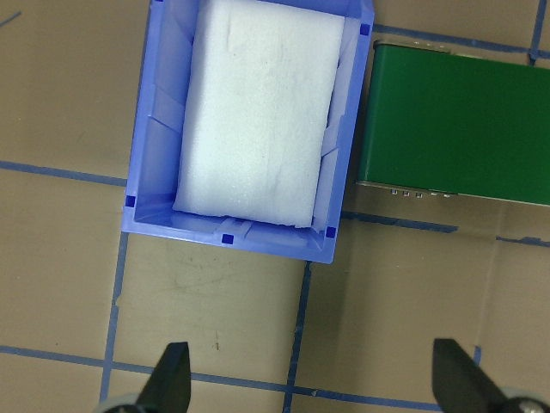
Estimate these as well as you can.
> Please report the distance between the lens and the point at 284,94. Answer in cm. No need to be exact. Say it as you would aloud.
Forty-seven centimetres
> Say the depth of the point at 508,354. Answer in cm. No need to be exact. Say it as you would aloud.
Fifty-three centimetres
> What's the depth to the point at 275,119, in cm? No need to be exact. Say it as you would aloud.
Forty-seven centimetres
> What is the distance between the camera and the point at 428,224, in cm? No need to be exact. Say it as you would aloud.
Fifty-two centimetres
